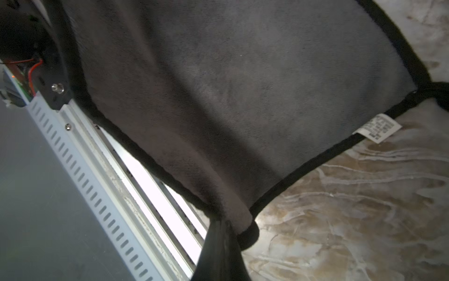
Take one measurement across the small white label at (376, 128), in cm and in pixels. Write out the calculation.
Actual size ≈ 2.0 cm
Opposite edges: (370, 120), (384, 139)
Apparent size = √((384 − 370)² + (139 − 120)²) = 24 px
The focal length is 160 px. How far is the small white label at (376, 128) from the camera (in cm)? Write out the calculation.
Distance from the camera = focal length × actual size ÷ apparent size = 160 × 2.0 ÷ 24 = 13.3 cm
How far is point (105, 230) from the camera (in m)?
0.224
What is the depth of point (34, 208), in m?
0.258
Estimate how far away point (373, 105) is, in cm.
14.1
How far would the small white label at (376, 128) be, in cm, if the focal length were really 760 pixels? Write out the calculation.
Distance from the camera = focal length × actual size ÷ apparent size = 760 × 2.0 ÷ 24 = 63.3 cm
